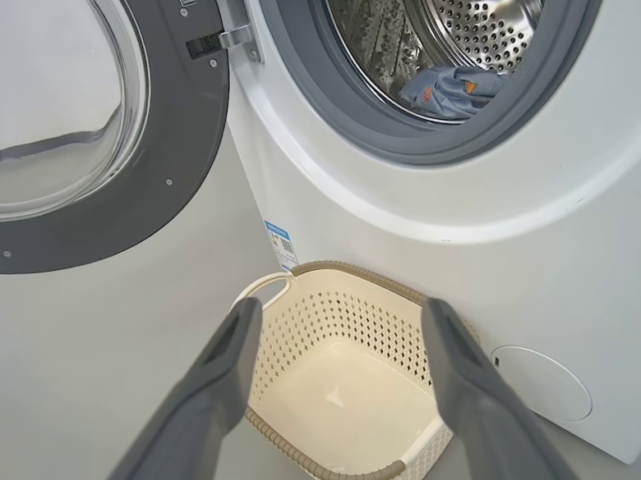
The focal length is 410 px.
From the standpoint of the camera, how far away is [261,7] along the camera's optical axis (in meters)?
0.427

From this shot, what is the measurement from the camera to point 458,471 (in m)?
0.433

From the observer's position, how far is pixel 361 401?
1.741ft

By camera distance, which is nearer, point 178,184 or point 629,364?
point 629,364

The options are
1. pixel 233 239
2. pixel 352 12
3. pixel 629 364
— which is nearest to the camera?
pixel 629 364

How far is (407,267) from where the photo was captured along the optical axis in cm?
46.8

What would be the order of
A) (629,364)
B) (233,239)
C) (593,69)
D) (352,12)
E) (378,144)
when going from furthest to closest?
(233,239)
(352,12)
(378,144)
(629,364)
(593,69)

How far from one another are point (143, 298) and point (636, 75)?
2.624ft

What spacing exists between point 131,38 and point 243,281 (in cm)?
46.5

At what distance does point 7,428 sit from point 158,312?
0.275 meters

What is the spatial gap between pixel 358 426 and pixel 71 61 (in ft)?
1.677

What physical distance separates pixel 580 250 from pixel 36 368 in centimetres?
81.8

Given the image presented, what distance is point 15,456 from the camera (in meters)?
0.552

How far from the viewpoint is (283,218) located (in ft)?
2.064

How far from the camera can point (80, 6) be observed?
1.177 ft

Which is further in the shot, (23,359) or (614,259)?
(23,359)

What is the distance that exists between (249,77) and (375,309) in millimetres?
338

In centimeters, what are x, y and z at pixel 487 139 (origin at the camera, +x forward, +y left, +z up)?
(32.3, -13.6, 8.1)

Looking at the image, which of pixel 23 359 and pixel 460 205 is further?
pixel 23 359

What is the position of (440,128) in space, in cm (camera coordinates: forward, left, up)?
(39.5, -11.9, 11.0)

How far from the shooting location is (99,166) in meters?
0.447

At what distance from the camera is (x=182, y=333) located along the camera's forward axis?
69.3cm

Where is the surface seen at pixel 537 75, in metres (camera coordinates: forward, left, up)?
(0.267, -0.147, 0.111)
